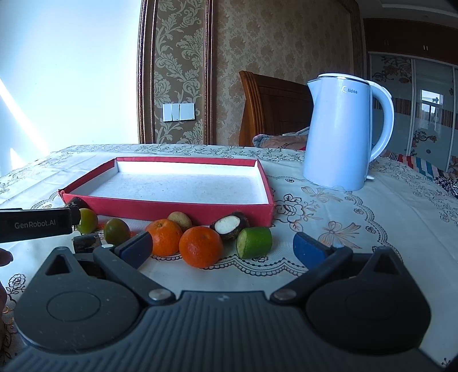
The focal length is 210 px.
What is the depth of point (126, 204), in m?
0.254
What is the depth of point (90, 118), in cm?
83.8
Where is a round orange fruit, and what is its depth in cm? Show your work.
Pixel: (201, 244)
Edge pixels: (192, 227), (209, 266)
Size in the image = sqrt((209 - 192)**2 + (266 - 227)**2) = 43 px
Actual size ~ 4.1 cm
Distance = focal length * actual size / size in the image = 210 * 4.1 / 43 = 20.0 cm
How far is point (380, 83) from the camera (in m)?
2.430
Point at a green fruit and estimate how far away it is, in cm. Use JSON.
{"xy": [116, 231], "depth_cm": 20.7}
